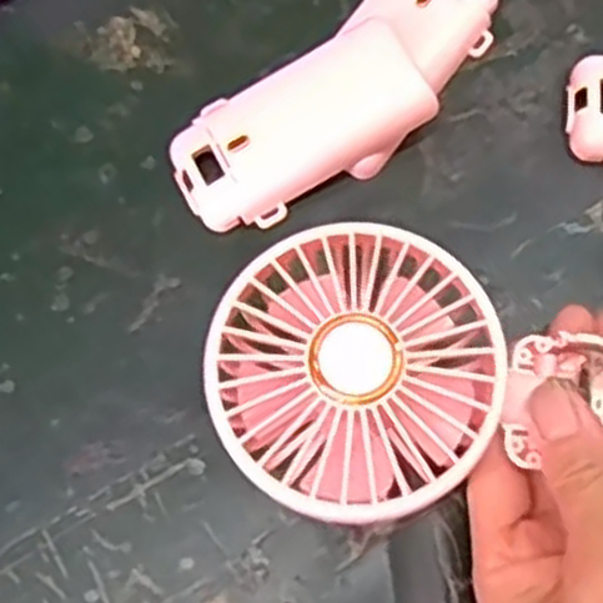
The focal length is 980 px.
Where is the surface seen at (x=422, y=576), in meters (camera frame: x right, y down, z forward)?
(0.038, 0.087, 0.313)

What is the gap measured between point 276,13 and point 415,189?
9.2cm

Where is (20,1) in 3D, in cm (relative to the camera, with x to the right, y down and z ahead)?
(-11.1, -11.9, 38.7)

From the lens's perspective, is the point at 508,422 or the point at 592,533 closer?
the point at 592,533

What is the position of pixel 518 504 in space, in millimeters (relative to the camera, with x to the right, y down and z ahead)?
(66, 62, 298)

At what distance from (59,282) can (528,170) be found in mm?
175

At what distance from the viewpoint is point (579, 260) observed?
343mm

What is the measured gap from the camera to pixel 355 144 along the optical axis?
346 millimetres

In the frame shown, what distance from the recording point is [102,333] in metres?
0.35

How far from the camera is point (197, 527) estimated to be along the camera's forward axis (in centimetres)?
32.5

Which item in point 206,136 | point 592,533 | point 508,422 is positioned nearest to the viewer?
point 592,533

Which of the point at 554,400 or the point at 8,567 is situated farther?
the point at 8,567

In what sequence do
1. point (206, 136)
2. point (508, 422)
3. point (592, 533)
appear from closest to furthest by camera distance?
point (592, 533) → point (508, 422) → point (206, 136)

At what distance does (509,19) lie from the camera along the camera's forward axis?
14.66 inches

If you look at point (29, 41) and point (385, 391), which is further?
point (29, 41)

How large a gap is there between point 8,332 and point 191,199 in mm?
80

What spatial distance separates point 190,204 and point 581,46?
0.521ft

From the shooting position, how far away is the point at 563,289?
34.0 cm

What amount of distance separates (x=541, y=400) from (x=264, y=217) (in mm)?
119

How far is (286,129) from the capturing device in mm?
343

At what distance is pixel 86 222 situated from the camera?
36.0cm

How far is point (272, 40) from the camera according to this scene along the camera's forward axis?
37.7 centimetres

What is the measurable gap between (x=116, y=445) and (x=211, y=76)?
143mm
